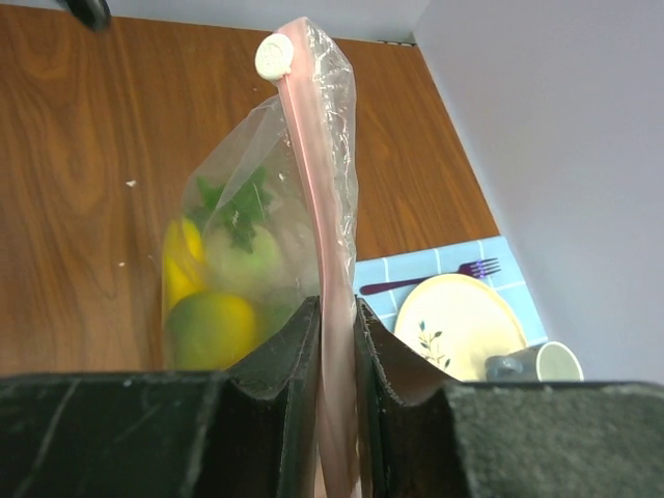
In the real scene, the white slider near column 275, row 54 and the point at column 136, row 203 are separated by 33.1 centimetres, point to point.
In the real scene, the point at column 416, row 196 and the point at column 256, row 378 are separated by 51.9 centimetres, point to point.
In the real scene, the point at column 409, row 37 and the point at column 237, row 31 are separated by 32.5 centimetres, point to point.
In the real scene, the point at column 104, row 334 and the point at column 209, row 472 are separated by 38.5 centimetres, point to point.
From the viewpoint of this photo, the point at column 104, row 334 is 36.0 centimetres away.
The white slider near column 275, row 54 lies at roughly 13.7 centimetres from the camera.
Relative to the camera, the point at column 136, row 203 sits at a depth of 41.1 centimetres.
